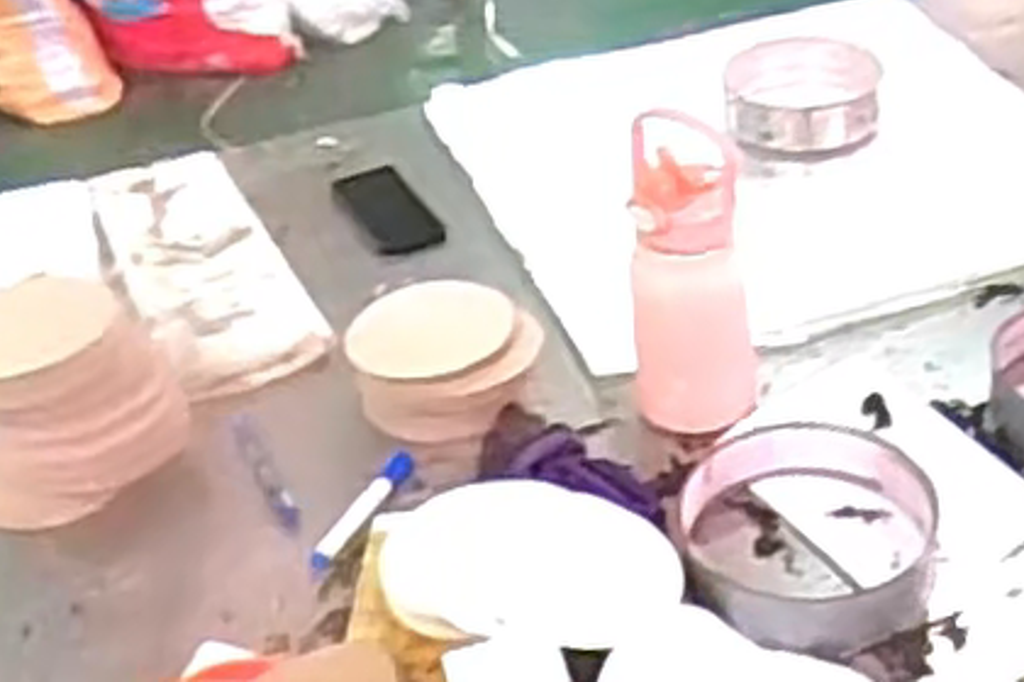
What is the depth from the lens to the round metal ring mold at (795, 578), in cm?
112.7
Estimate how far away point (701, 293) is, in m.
1.206
